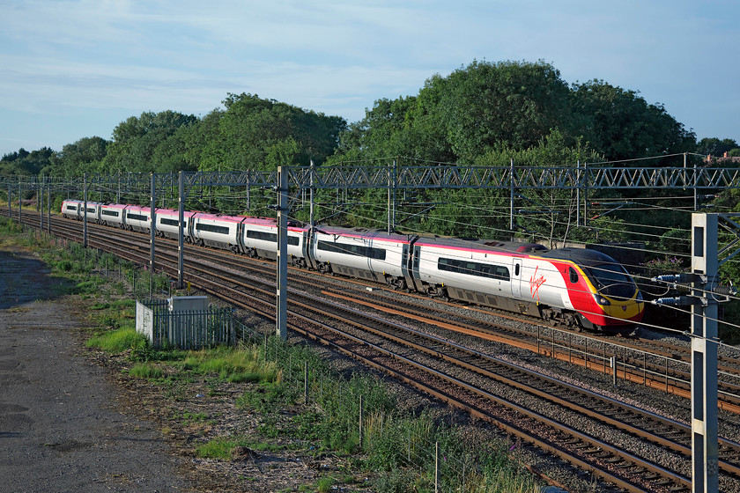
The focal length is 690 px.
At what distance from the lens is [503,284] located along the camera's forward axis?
27062mm

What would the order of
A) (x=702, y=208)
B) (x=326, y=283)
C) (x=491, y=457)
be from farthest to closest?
(x=702, y=208) > (x=326, y=283) > (x=491, y=457)

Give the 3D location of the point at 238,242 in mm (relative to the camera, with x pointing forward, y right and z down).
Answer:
(50812, -9664, -291)

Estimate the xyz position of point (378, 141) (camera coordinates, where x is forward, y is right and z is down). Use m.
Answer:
(69.12, 0.84, -10.51)

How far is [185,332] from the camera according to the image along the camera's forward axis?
900 inches

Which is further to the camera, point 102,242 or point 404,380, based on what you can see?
point 102,242

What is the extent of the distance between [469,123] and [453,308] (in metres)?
27.8

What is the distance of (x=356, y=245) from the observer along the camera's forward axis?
3728 cm

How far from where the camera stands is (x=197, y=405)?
55.4 ft

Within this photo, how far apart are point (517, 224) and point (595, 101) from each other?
30.7 metres

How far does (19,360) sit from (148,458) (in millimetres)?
10099

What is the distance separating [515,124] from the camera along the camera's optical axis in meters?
53.8

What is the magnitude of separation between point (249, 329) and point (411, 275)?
37.9 ft

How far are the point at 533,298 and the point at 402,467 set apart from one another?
46.9ft

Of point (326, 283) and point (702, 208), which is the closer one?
point (326, 283)

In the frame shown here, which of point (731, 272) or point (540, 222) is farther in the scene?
point (540, 222)

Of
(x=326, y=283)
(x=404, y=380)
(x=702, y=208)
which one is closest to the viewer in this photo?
(x=404, y=380)

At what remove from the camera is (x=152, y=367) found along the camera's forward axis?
20.2 meters

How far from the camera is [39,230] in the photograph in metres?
74.4

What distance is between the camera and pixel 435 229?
153 ft

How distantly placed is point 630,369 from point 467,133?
37052 millimetres

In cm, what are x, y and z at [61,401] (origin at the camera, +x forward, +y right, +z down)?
(1692, -755, 380)

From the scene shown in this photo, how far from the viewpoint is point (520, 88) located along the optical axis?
175 ft
